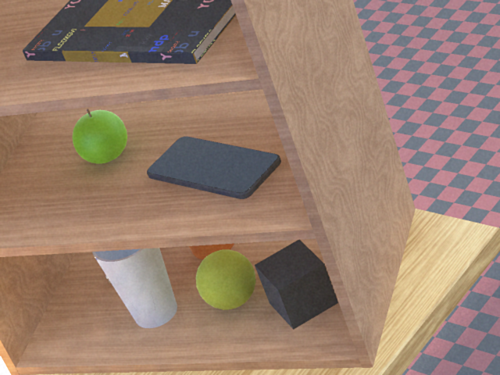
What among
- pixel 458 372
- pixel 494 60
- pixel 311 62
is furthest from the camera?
pixel 494 60

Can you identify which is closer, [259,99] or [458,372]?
[259,99]

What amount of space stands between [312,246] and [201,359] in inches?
7.77

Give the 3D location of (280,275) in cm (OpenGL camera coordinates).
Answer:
(3.3, -9.4, -151.3)

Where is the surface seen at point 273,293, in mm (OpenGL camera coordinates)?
(26, -114, -1523)

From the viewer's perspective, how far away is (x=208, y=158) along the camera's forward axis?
149.5 centimetres

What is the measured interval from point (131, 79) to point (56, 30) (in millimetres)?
141

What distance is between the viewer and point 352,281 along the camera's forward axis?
142.1 cm

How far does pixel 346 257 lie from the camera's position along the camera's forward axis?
1409 millimetres

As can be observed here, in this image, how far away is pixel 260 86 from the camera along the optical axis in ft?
4.148

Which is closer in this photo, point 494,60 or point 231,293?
point 231,293

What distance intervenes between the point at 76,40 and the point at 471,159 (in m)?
1.485

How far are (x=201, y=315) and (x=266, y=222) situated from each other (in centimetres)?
24.1

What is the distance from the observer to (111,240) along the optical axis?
1446mm

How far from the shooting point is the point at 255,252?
165.3 centimetres

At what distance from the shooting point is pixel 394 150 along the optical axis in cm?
158.7

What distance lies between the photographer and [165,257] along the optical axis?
66.90 inches
